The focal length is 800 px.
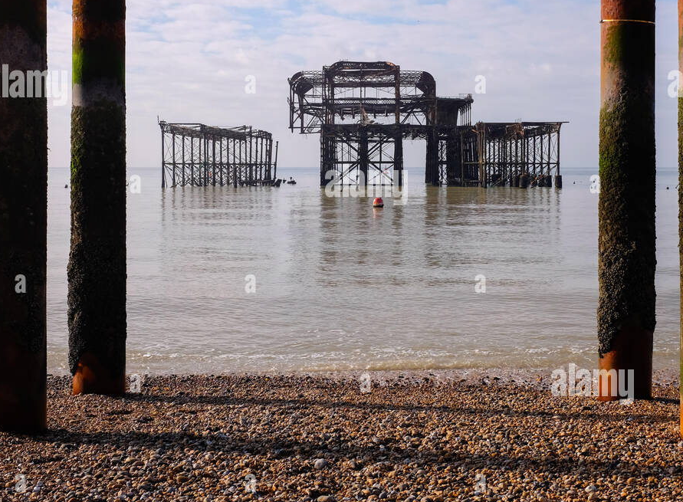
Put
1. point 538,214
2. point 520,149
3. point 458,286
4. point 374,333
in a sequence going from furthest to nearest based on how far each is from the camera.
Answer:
point 520,149
point 538,214
point 458,286
point 374,333

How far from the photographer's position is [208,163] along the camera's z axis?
7780 cm

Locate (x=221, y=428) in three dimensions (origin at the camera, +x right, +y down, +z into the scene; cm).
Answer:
(-88, 130, 596)

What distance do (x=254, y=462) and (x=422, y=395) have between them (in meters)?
2.73

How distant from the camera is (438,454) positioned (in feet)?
16.9

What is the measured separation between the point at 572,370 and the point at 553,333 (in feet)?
8.27

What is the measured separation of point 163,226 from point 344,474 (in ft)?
104

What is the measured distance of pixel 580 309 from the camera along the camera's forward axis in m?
13.9

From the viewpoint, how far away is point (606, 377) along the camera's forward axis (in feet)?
21.4

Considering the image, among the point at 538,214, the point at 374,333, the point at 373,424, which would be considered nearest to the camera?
the point at 373,424

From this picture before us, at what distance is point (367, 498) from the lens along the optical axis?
442cm

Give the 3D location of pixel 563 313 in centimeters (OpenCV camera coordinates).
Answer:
(376, 105, 1348)

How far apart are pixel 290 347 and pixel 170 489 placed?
21.2 ft

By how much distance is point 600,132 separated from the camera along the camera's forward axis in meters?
6.42

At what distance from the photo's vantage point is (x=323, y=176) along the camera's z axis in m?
71.1

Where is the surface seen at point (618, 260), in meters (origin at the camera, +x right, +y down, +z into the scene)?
(2.22, 0.08, 6.34)

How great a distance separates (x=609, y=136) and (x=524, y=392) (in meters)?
2.54

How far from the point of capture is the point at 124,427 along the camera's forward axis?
607 centimetres

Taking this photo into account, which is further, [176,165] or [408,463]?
[176,165]

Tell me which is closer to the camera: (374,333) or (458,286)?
(374,333)

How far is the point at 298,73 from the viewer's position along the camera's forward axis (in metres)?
61.7

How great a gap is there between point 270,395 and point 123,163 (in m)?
2.47

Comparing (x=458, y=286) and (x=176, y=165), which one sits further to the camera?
(x=176, y=165)
